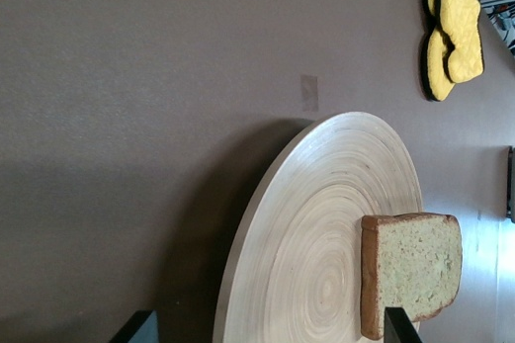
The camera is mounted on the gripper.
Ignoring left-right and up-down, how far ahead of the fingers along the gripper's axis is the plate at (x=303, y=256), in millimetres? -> Around 131 millimetres.
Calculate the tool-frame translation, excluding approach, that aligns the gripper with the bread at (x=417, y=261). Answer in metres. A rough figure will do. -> Right 0.13 metres, down 0.05 metres.
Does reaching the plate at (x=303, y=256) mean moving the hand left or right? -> Right.
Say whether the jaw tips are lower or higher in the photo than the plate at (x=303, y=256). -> Lower.
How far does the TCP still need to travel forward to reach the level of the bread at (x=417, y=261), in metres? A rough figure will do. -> Around 0.22 metres.
